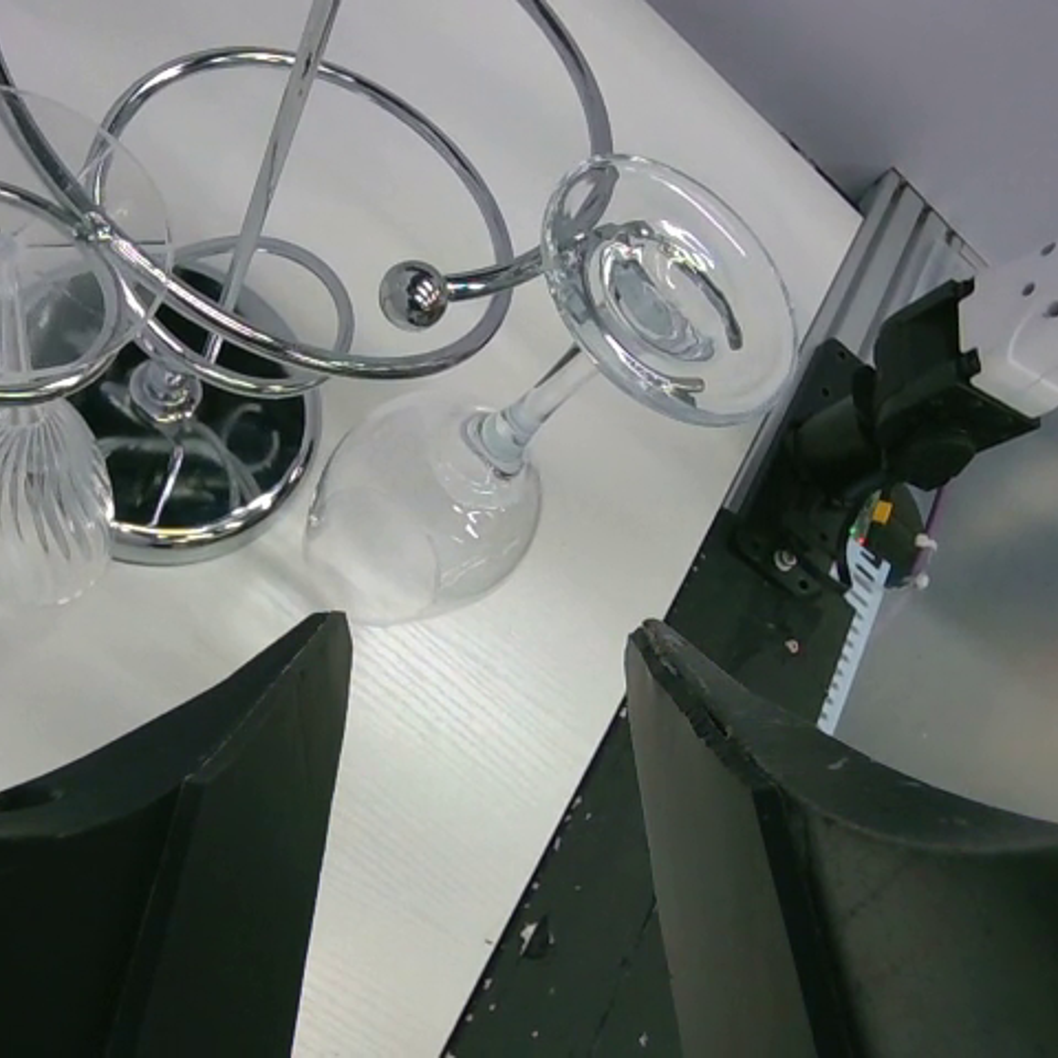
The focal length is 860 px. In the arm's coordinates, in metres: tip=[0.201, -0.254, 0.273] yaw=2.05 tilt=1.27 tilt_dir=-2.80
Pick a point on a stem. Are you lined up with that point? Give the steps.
Stem: pixel (503, 430)
Going straight down, the gripper lands at: (247, 770)
Gap right in the image ≈ 0.038 m
Gap up in the image ≈ 0.084 m
Image right, in the arm's axes = (cos(yaw), sin(yaw)) = (cos(2.05), sin(2.05)) = (-0.461, 0.887)
Image up, in the arm's axes = (-sin(yaw), cos(yaw)) = (-0.887, -0.461)
Move = gap right · image right + gap up · image up = 0.038 · (-0.461, 0.887) + 0.084 · (-0.887, -0.461) = (-0.092, -0.005) m
Target = tip + move = (0.201, -0.254) + (-0.092, -0.005) = (0.109, -0.259) m
Length of the move = √((-0.092)² + (-0.005)²) = 0.092 m
Lined up (within 0.02 m)? 0.092 ≥ 0.02, so no
